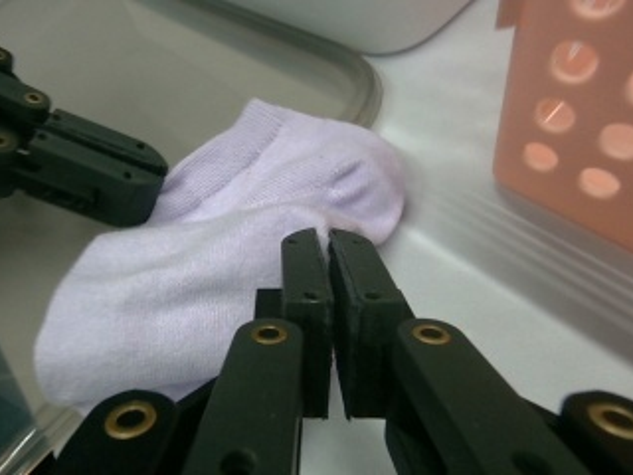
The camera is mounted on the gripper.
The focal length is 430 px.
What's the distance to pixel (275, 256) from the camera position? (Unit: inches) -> 4.3 in.
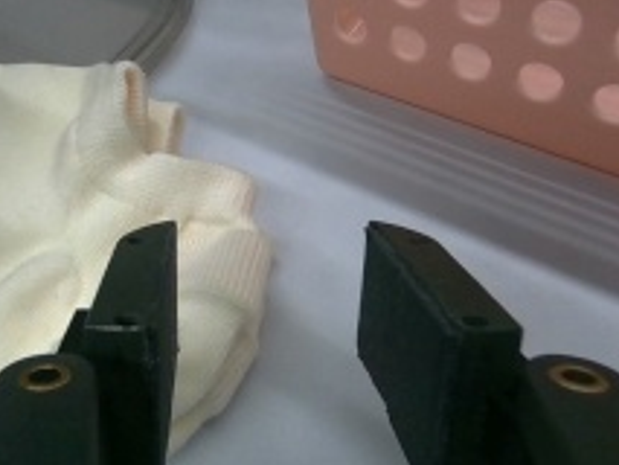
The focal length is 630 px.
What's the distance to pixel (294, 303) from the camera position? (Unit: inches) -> 5.6 in.
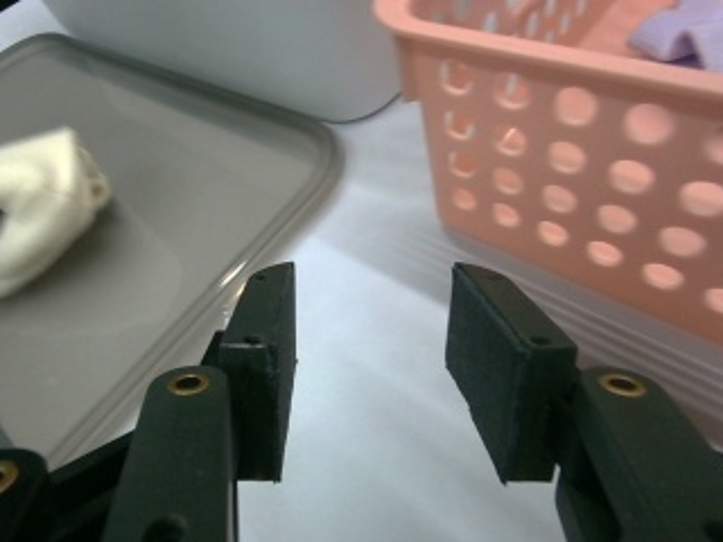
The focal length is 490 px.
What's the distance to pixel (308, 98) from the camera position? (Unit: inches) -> 8.7 in.
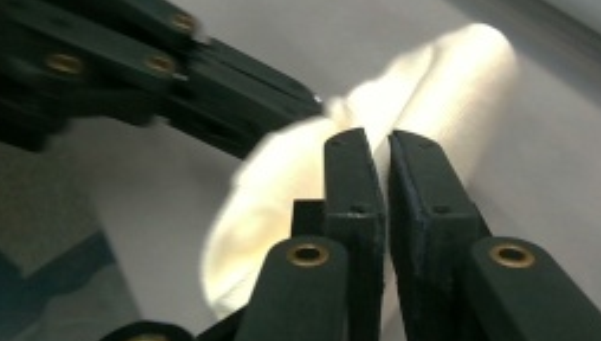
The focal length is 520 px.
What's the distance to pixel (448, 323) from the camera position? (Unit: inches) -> 3.0 in.
